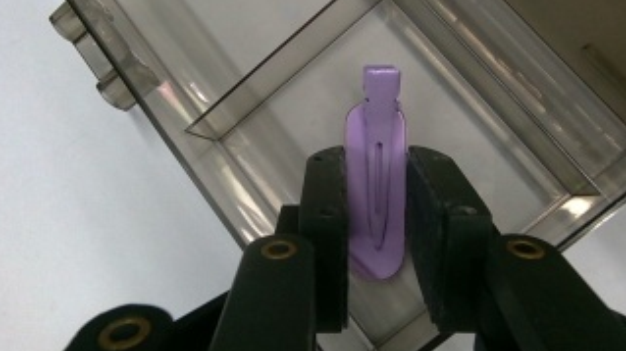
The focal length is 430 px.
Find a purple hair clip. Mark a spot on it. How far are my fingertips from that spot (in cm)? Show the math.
Where the fingertips would meet: at (376, 185), depth: about 11.2 cm
Purple hair clip: at (375, 122), depth: about 8.9 cm
Ahead = object depth - fingertip depth = 8.9 - 11.2 = -2.3 cm
Right of the fingertips: about -0.2 cm
Down from the fingertips: about -1.4 cm
Straight-line distance = sqrt(ahead^2 + right^2 + down^2) = sqrt((-2.3)^2 + (-0.2)^2 + (-1.4)^2) = 2.7 cm
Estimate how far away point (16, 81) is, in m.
0.137
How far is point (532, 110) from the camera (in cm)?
11.0
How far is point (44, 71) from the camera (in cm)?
13.5
